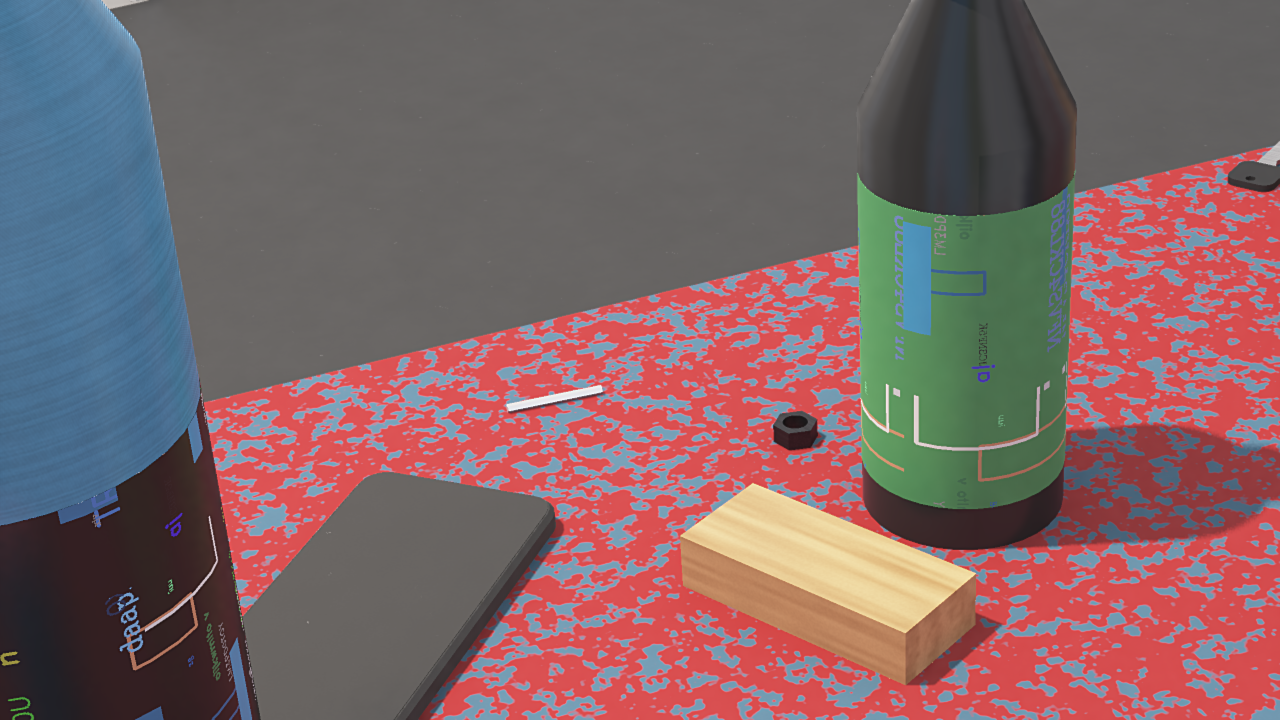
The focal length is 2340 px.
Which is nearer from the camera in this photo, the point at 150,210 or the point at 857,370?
the point at 150,210

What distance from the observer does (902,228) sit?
2.170 feet

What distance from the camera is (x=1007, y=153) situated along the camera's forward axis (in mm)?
643

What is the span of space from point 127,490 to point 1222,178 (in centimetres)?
55.6

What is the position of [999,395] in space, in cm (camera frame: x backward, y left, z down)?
(-68.1, -10.5, 1.0)

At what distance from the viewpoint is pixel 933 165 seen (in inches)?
25.44

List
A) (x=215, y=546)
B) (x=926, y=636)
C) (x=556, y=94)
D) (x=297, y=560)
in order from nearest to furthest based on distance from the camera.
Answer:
(x=215, y=546)
(x=926, y=636)
(x=297, y=560)
(x=556, y=94)

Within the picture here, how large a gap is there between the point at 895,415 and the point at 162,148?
6.314ft

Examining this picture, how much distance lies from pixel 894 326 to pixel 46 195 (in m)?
0.302

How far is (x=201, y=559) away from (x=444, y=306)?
1.661 metres

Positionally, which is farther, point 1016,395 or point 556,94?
point 556,94

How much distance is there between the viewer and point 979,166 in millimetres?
643

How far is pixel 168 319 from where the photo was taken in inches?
19.04

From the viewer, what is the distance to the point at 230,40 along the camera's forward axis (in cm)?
276.9

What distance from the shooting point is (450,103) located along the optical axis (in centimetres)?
256.8

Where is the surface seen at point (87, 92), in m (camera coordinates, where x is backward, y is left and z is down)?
(-0.448, 0.106, -0.051)

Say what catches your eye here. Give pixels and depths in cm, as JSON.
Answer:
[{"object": "block", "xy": [829, 582], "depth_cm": 66.7}]

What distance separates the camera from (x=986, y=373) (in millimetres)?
677
